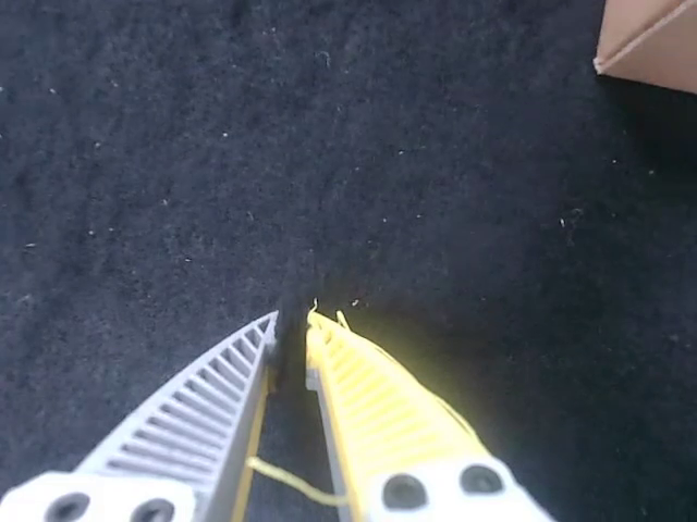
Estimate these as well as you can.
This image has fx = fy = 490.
**If I'm looking through this camera, how far away is point (333, 298)?**
13.4 cm

**Let me check the distance from point (490, 150) to point (294, 335).**
7.4 cm

**Depth to point (490, 150), please.**
13.6 cm

